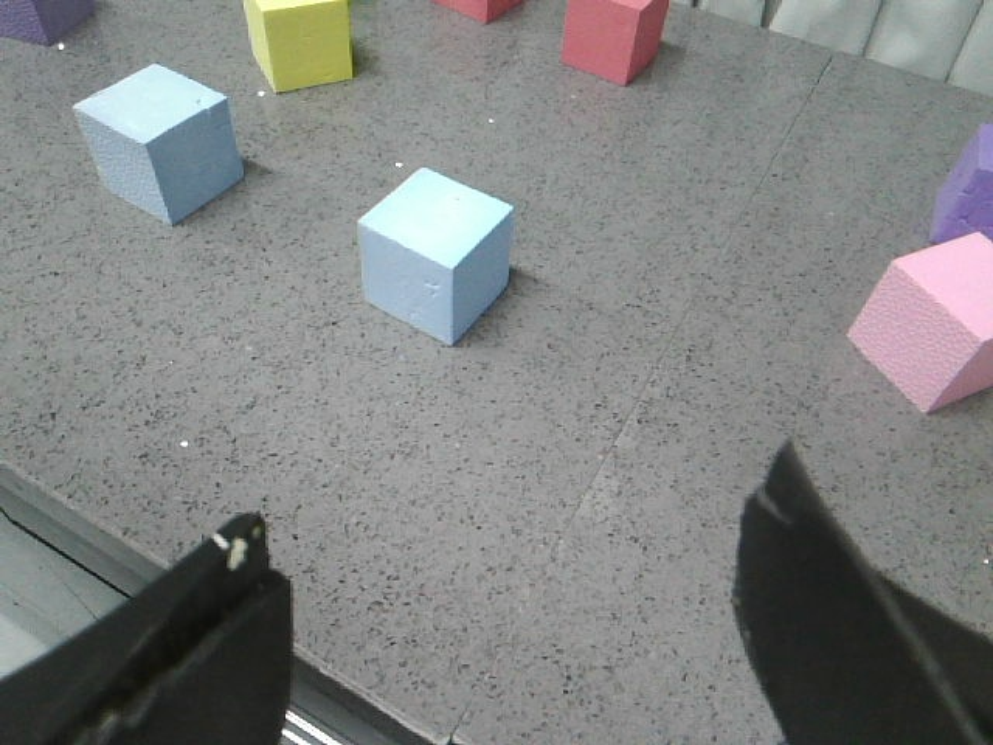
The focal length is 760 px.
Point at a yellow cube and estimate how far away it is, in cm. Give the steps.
Position in the image: (301, 38)
Endpoints: (252, 45), (349, 45)
Apparent size = 349 - 252 = 97 px
True size ~ 7.2 cm
Depth = focal length * true size / apparent size = 760 * 7.2 / 97 = 56.4 cm
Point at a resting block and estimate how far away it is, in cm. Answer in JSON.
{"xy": [436, 239], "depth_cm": 38.3}
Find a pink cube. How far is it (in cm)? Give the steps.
Position in the image: (922, 326)
Endpoints: (920, 250), (920, 408)
Apparent size = 408 - 250 = 158 px
True size ~ 8.3 cm
Depth = focal length * true size / apparent size = 760 * 8.3 / 158 = 39.9 cm
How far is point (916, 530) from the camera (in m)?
0.36
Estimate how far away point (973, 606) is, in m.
0.34
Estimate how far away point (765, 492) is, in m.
0.11
